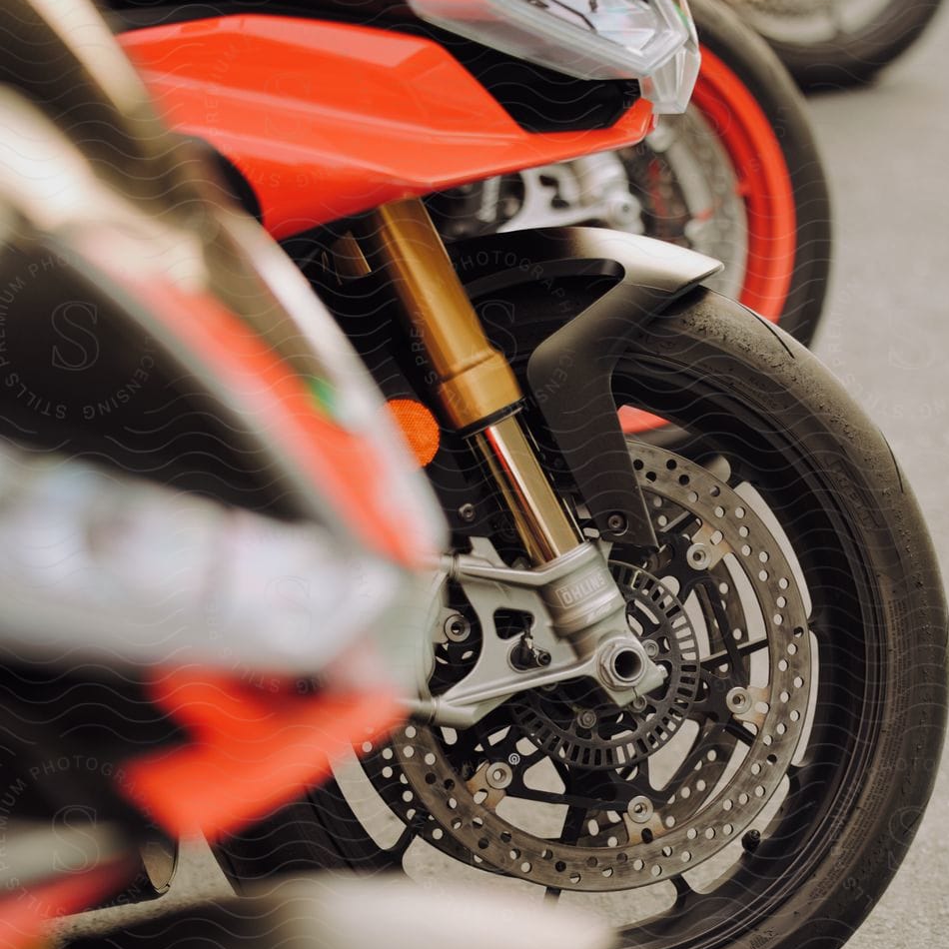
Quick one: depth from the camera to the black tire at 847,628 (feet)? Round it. approx. 7 feet
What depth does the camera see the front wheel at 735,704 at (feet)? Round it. approx. 7 feet
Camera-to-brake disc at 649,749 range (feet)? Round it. approx. 7 feet
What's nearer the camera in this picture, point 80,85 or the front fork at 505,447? point 80,85
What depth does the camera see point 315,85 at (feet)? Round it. approx. 6 feet
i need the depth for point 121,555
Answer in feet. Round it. approx. 4 feet
